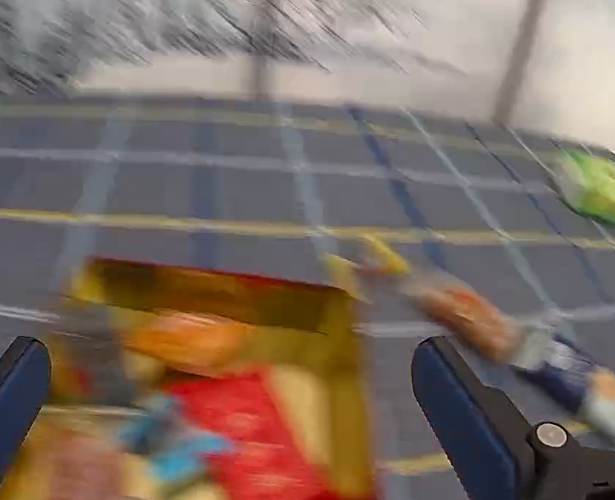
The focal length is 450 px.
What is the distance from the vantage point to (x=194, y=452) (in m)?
0.206

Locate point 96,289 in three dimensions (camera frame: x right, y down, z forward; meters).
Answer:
(-0.131, 0.027, 0.259)

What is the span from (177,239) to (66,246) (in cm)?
9.2

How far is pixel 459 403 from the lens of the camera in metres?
0.090

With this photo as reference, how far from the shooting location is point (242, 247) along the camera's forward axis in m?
0.366

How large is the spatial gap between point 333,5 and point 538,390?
2.053 ft

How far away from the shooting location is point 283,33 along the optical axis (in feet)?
2.206

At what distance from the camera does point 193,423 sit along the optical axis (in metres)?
0.219

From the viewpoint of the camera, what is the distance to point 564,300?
39.5cm

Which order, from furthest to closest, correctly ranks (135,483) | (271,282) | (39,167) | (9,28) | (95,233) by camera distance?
(9,28)
(39,167)
(95,233)
(271,282)
(135,483)

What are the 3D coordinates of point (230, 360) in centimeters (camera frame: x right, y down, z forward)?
(-4.5, 6.7, 26.3)

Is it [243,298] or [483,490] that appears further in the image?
[243,298]

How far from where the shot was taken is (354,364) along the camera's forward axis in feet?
0.886

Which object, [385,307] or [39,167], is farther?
[39,167]

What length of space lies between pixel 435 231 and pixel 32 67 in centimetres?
64.6

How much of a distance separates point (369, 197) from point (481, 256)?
0.130 m

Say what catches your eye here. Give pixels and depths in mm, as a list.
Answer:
- red packet (257,440): 229 mm
- open tin (345,447): 251 mm

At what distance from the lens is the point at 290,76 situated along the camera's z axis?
723 mm
